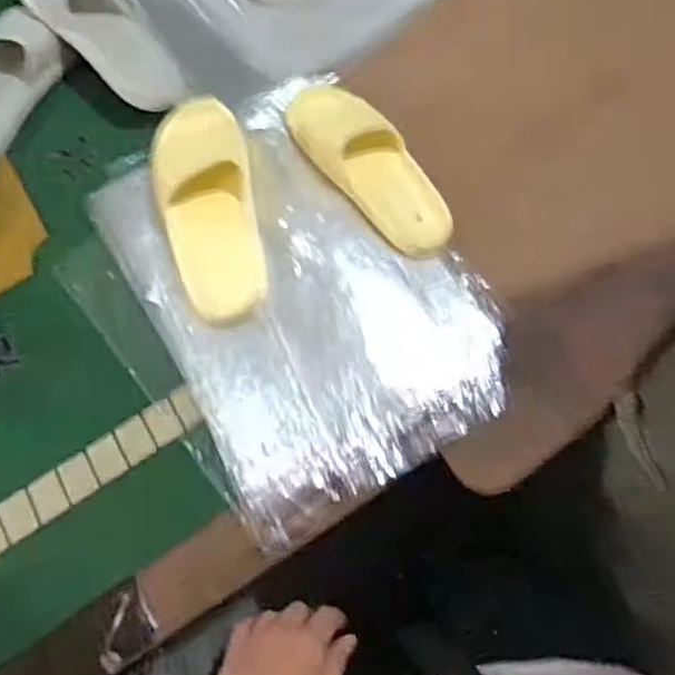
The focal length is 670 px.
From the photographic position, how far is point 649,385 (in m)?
0.699

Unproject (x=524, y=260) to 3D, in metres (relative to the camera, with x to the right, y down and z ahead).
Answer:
(0.246, -0.111, 0.882)

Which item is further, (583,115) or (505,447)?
(583,115)

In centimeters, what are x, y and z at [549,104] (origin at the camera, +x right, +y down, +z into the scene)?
(26.7, -29.6, 79.6)

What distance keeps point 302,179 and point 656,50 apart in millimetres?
402

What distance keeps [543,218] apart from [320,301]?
33.8 centimetres

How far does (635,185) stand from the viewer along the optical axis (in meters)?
0.730

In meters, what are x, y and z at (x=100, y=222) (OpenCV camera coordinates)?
(-0.263, -0.134, 0.730)

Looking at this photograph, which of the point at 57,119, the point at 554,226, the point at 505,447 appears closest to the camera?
the point at 505,447

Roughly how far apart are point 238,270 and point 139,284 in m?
0.104

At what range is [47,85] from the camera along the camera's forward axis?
0.753 metres

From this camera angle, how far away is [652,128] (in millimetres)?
694

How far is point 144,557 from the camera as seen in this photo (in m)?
0.724

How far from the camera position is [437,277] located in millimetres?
714

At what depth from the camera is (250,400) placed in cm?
68.5

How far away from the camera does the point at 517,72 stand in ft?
2.677

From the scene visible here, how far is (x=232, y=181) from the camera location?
698mm

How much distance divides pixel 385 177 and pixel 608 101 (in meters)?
0.279

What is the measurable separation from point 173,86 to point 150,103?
0.105 ft

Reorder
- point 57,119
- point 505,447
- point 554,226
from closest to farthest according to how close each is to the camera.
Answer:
point 505,447
point 57,119
point 554,226

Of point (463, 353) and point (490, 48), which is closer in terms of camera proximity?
point (463, 353)

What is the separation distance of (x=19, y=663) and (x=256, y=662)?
304mm

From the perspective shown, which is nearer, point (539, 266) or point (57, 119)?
point (57, 119)
